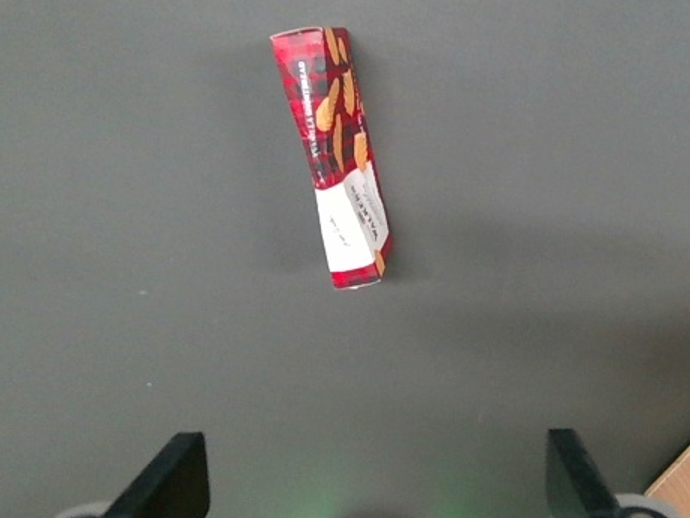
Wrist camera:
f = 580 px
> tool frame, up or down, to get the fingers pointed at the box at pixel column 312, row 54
Up
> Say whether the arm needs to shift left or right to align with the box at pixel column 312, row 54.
Left
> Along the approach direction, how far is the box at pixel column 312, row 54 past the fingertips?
~12.1 in
